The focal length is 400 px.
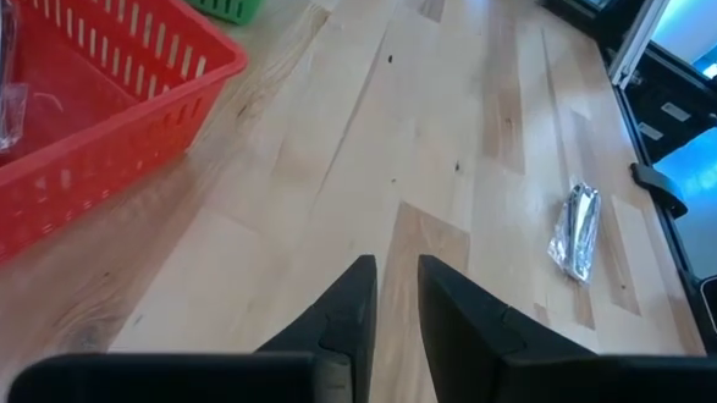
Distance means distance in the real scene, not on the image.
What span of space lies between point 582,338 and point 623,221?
5.29 inches

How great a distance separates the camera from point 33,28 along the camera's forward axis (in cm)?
18.3

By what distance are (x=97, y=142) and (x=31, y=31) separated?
123mm

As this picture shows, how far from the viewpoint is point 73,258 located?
14.1 cm

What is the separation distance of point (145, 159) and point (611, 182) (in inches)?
13.64

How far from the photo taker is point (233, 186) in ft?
0.60

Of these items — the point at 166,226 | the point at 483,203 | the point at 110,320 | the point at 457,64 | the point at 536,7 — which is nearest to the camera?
the point at 110,320

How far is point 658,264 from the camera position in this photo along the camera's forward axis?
29.0 cm

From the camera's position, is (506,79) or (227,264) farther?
(506,79)

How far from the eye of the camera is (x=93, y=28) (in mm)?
174

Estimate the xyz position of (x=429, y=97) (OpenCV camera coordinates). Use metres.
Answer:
(0.052, -0.077, 0.290)

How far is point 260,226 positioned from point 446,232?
0.337ft

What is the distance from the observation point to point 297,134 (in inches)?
8.55

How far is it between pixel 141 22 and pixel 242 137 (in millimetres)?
64

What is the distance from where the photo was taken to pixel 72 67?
0.18 m

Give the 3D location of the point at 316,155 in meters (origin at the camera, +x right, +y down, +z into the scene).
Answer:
(-0.022, -0.025, 0.214)

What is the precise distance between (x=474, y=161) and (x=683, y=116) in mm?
527

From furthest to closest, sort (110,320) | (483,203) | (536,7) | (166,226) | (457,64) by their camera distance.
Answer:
(536,7)
(457,64)
(483,203)
(166,226)
(110,320)

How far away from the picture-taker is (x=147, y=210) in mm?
161

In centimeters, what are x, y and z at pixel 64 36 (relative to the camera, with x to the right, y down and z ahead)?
(-13.6, -7.7, 18.4)

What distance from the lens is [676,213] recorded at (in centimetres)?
34.9

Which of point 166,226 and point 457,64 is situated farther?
point 457,64

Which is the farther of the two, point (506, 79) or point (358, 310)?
point (506, 79)
